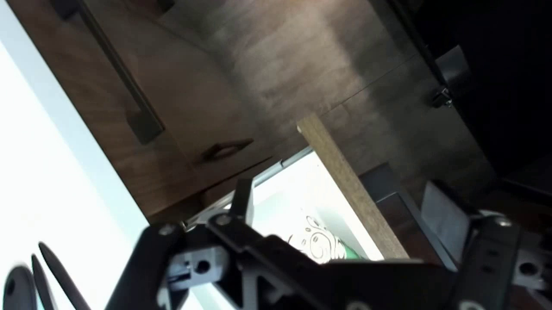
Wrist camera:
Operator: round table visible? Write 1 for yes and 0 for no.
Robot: 0
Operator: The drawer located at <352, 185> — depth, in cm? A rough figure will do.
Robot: 28 cm
